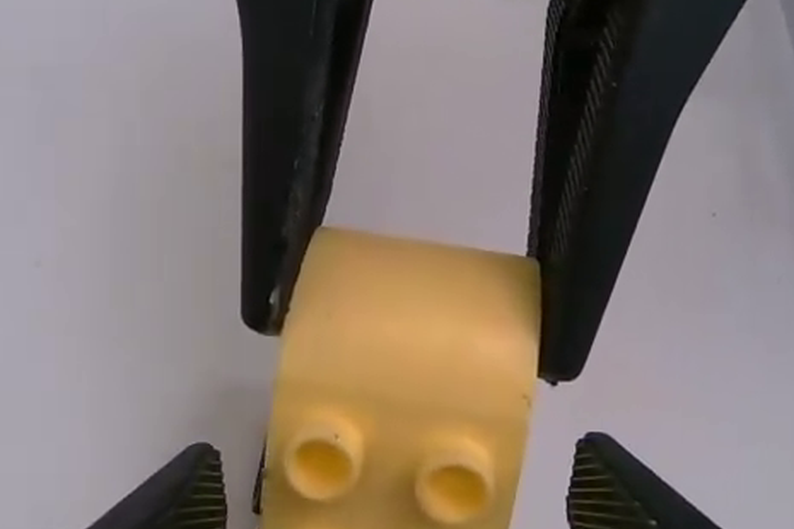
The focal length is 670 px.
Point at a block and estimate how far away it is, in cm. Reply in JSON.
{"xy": [400, 417], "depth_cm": 7.8}
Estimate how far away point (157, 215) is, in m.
0.239
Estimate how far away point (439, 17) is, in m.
0.340
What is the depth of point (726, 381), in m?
0.278
